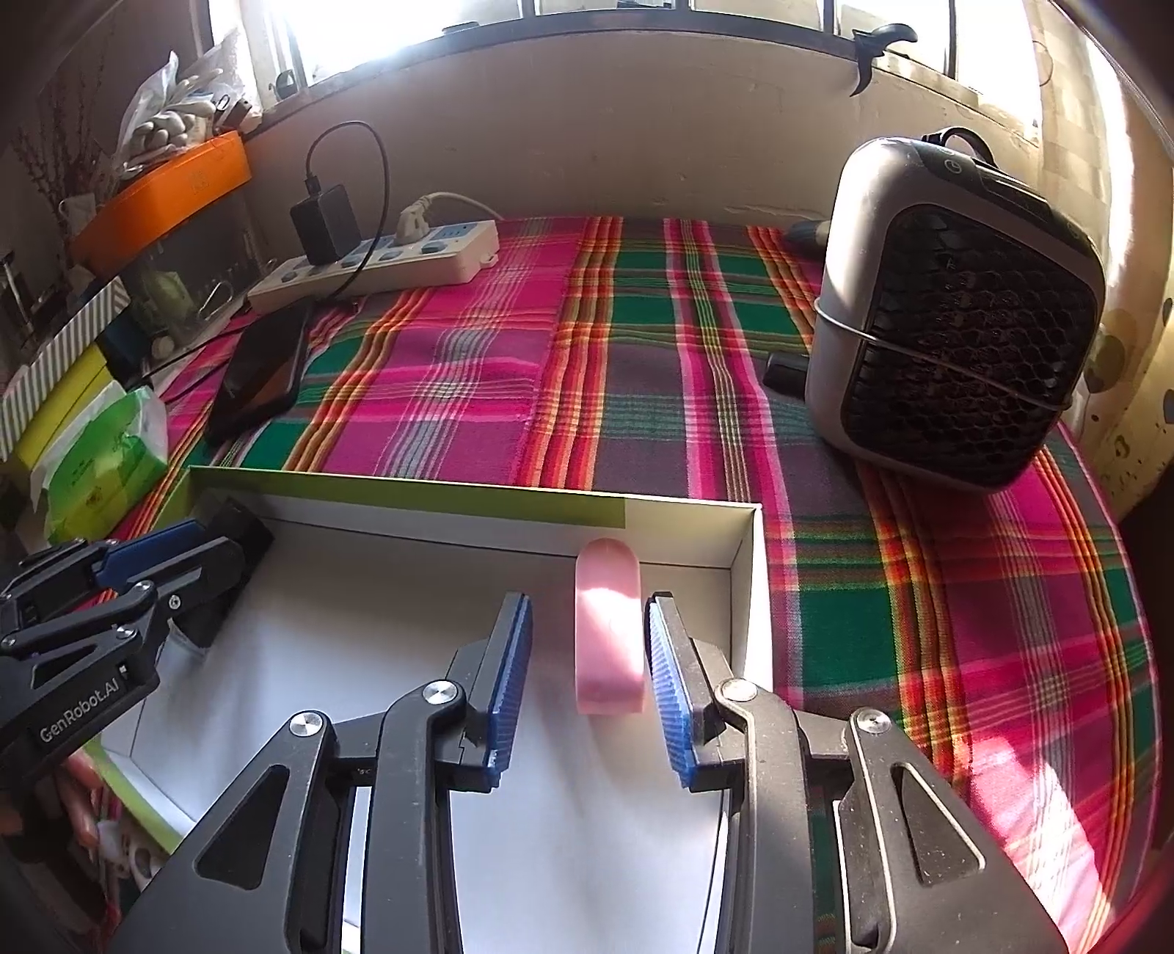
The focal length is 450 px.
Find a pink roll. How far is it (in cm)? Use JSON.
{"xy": [609, 624], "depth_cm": 11.3}
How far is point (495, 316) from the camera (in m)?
0.259
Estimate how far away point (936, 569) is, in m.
0.135
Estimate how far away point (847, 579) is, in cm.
13.9
